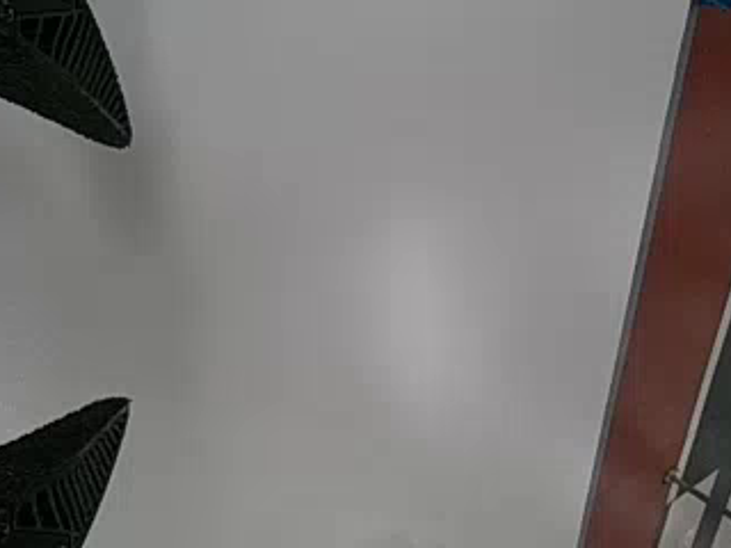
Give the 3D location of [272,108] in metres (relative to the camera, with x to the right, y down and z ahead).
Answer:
(-0.044, -0.078, 0.230)

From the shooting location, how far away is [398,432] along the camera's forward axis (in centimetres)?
35.8

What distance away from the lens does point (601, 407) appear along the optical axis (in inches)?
20.15

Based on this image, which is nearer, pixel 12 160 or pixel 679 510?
pixel 12 160

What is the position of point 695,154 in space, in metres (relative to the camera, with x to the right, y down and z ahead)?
(1.279, -0.467, 2.013)

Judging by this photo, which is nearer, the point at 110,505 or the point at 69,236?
the point at 69,236

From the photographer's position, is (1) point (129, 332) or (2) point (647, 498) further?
(2) point (647, 498)

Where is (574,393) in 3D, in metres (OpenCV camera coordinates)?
(0.192, 0.111, 0.472)

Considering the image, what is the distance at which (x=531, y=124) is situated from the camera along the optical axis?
326mm

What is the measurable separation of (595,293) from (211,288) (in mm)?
330

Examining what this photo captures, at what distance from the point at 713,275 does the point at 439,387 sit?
261.3 cm

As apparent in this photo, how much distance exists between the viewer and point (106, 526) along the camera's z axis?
25.5cm

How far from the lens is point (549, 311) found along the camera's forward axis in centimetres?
40.6

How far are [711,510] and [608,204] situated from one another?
13.819 feet

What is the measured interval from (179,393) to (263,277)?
0.076 m

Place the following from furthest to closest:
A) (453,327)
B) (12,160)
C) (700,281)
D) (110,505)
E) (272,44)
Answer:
(700,281)
(453,327)
(110,505)
(272,44)
(12,160)

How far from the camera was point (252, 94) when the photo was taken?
0.223 meters

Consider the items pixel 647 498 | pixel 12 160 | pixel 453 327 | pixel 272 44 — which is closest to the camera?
pixel 12 160

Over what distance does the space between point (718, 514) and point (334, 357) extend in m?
4.558

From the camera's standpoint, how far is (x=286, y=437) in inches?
11.90

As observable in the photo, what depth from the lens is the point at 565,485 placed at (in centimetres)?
52.9

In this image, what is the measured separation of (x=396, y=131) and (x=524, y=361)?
0.232 metres

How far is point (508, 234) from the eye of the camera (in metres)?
0.350
